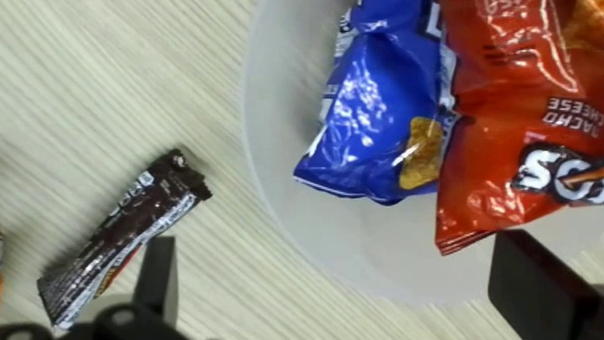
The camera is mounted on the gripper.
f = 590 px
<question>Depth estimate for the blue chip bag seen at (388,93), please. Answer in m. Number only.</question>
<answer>0.28</answer>
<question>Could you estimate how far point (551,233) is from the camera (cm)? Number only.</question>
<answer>36</answer>
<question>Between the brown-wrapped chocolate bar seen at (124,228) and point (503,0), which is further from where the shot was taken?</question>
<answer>brown-wrapped chocolate bar seen at (124,228)</answer>
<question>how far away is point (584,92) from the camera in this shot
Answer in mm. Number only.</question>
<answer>234</answer>
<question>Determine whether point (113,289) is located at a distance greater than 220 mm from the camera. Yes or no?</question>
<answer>yes</answer>
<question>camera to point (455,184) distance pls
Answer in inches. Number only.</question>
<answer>10</answer>
